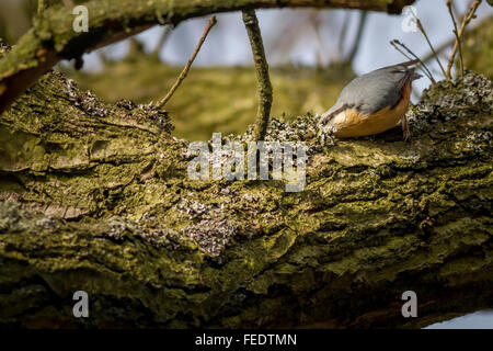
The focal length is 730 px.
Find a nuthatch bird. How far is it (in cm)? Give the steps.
Location: (371, 103)
Endpoints: (324, 133), (417, 74)
Span in the image = sqrt((417 - 324)^2 + (133 - 74)^2) = 110 px
Physical span ≈ 11.0 cm
Distance = focal length * physical span / span in the image = 730 * 11.0 / 110 = 73.0 cm
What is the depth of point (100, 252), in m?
0.58
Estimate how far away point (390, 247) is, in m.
0.66
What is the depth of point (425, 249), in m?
0.67
